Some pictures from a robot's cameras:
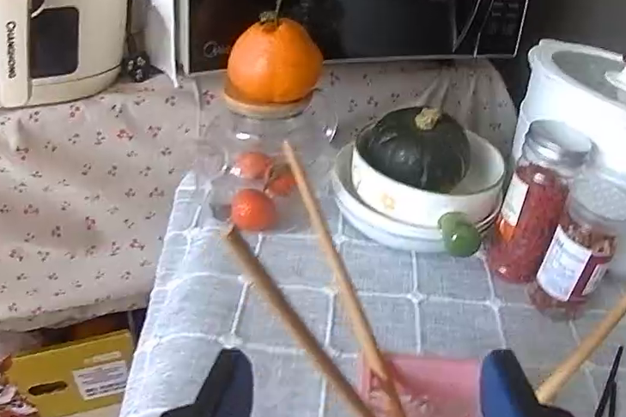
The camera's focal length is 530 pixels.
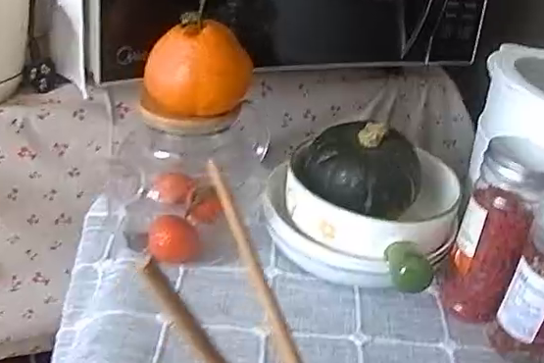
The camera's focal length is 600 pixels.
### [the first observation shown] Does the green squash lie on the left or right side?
Right

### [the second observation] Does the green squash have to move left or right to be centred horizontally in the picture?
Left

